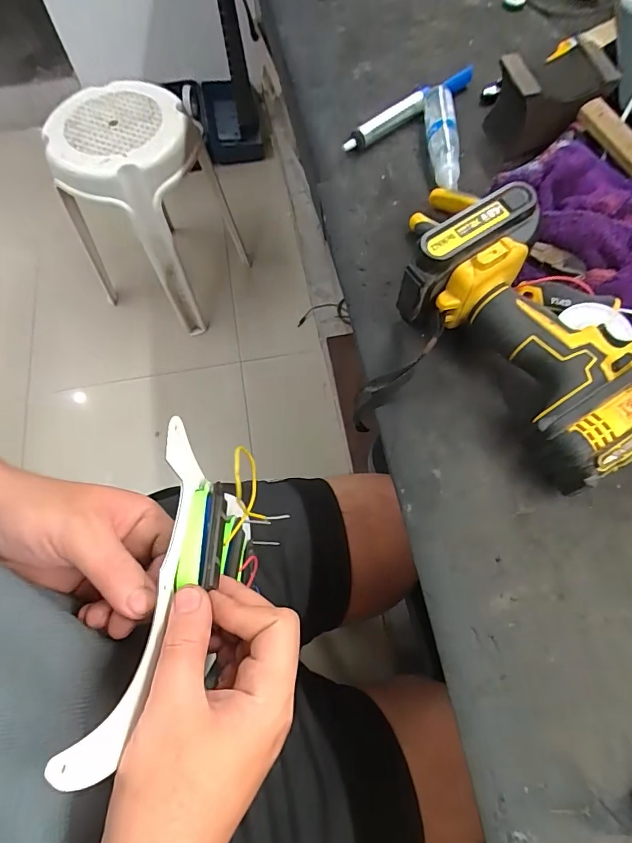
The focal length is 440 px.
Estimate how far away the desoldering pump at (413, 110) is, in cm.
46.4
